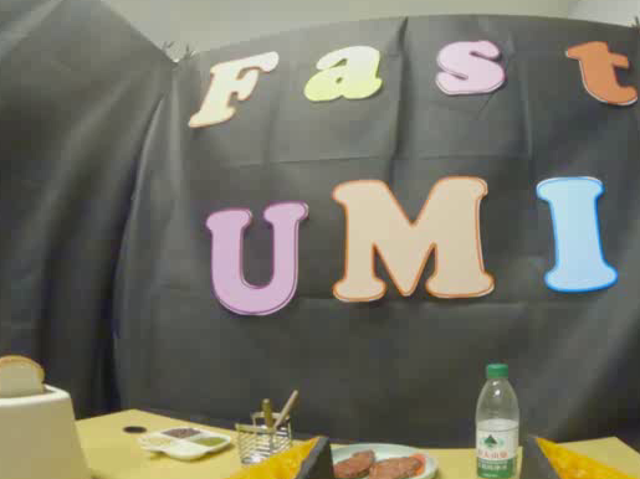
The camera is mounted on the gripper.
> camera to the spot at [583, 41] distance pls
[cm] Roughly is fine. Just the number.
96
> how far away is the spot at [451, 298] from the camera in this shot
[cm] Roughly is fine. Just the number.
88
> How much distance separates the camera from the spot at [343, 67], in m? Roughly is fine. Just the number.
1.19
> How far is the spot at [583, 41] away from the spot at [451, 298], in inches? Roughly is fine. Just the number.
41
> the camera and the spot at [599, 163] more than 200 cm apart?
no
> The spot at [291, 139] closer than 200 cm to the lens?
yes
